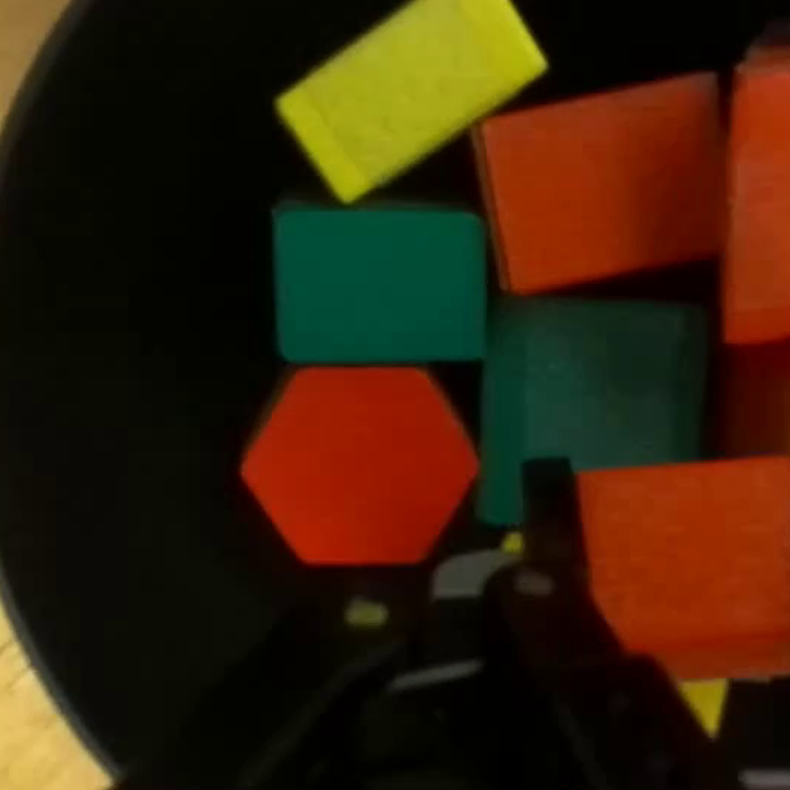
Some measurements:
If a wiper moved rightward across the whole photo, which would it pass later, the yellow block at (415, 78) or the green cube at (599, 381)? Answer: the green cube
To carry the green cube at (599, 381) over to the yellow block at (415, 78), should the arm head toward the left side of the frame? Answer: yes
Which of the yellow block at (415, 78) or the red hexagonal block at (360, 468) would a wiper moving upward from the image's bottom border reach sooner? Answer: the red hexagonal block
